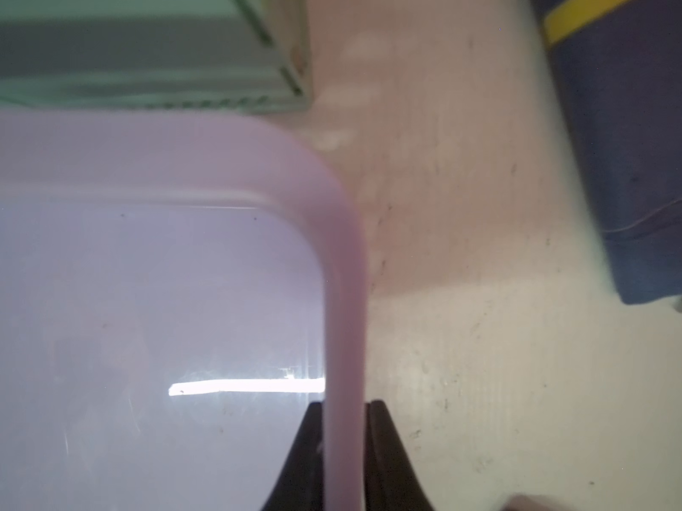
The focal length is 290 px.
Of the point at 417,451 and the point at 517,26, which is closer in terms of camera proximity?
the point at 517,26

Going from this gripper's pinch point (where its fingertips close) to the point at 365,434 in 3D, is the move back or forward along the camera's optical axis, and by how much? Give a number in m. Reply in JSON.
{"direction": "back", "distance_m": 0.018}

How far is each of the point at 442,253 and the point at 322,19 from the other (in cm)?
9.8

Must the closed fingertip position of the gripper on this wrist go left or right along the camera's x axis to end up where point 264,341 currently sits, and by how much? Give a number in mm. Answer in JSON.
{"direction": "left", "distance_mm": 41}

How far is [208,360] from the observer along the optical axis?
137 millimetres

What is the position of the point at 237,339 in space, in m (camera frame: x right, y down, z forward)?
(-0.047, 0.036, 0.135)

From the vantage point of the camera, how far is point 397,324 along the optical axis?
0.435 feet

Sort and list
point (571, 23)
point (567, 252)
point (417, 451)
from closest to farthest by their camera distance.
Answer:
point (571, 23) < point (567, 252) < point (417, 451)

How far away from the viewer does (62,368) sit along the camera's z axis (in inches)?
5.47

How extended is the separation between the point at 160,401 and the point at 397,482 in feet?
0.423

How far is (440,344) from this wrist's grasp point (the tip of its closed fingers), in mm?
58

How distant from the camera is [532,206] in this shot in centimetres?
11.7

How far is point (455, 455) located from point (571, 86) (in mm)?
164

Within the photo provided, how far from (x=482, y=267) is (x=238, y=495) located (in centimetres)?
16.5

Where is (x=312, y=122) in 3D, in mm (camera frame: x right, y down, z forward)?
(-11, -50, 117)

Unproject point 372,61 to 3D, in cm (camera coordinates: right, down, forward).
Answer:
(1.2, -7.0, 11.0)

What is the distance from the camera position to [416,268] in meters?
0.126

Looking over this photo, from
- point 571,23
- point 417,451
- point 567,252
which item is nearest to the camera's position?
point 571,23

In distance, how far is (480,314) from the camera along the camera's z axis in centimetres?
12.9

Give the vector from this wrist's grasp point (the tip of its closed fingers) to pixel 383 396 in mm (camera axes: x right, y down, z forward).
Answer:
(16, 15, 47)

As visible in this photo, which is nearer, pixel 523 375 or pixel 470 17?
pixel 470 17

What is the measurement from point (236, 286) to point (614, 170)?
0.157 metres

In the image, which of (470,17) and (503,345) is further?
(503,345)

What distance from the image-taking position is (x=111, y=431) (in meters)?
0.146

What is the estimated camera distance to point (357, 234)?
125 mm

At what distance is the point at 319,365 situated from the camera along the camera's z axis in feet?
0.447
